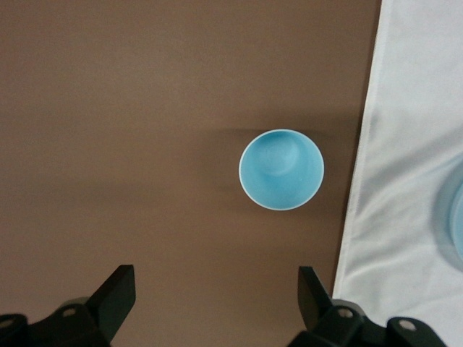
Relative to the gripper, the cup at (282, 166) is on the right.
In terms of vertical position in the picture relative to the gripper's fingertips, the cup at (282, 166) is further up.
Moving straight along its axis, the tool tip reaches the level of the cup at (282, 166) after 18 cm.
